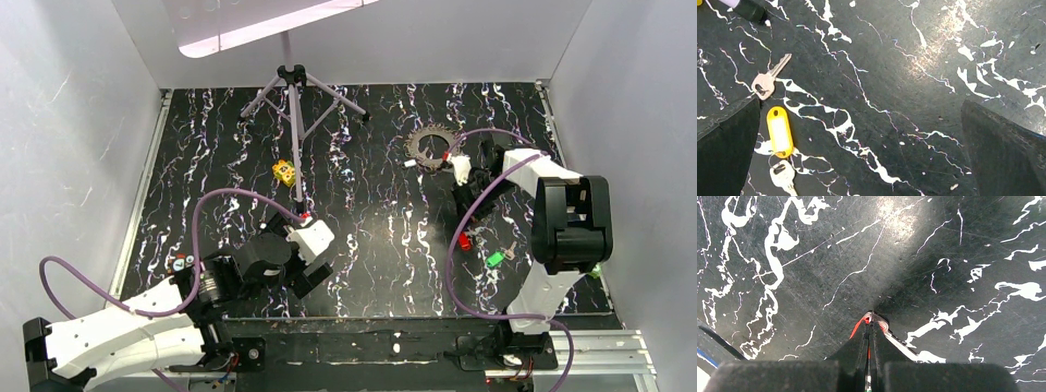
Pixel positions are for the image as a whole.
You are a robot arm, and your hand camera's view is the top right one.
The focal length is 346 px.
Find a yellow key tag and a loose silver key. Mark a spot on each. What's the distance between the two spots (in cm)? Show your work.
Yellow key tag: at (779, 130), depth ≈ 32.6 cm
Loose silver key: at (772, 75), depth ≈ 33.8 cm
Gap across the image ≈ 5.2 cm
Depth gap = 33.8 - 32.6 = 1.2 cm
Distance = √(gap across the image² + depth gap²) = √(5.2² + 1.2²) = 5.3 cm
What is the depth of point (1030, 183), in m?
0.086
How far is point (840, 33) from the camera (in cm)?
32.1
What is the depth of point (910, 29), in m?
0.302
